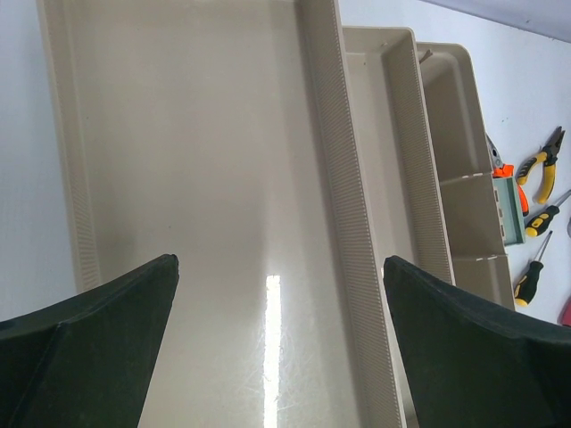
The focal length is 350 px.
The spot at pixel (x=291, y=121) and the spot at pixel (x=220, y=135): distance, in mm?
=> 55 mm
The spot at pixel (x=300, y=61) and the spot at pixel (x=237, y=357): which one is nearer to the camera?
=> the spot at pixel (x=237, y=357)
For the log: distance between the spot at pixel (x=237, y=357) and the spot at pixel (x=286, y=29), in mm?
=> 241 mm
How far away does the spot at pixel (x=220, y=135) sit from the point where this was shot, in mm?
=> 245 mm
please estimate depth for the spot at pixel (x=263, y=325)
In mm, please.
=> 236 mm
Find out if the spot at pixel (x=350, y=336) is farther than 160 mm from the camera
(yes/no)
=> yes
Measure the straight-line distance from the spot at pixel (x=300, y=61) to the spot at pixel (x=263, y=325). In mm, please.
=> 198 mm
